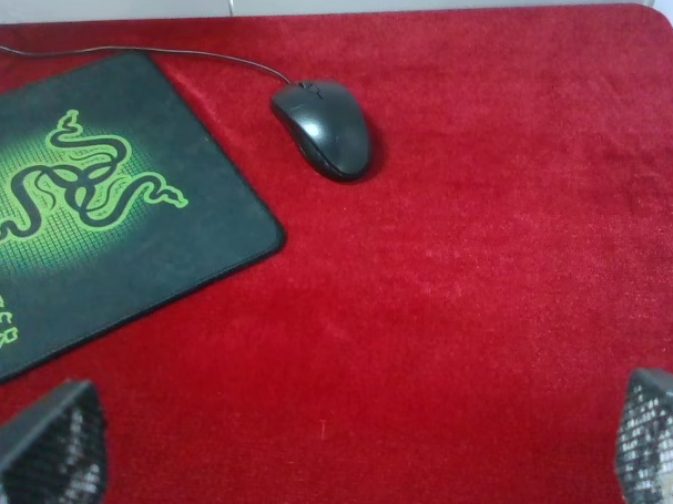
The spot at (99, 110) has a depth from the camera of 22 in.
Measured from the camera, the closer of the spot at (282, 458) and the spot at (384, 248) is the spot at (282, 458).
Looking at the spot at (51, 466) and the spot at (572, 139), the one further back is the spot at (572, 139).
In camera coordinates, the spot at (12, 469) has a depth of 4 in.
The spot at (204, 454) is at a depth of 15 in.
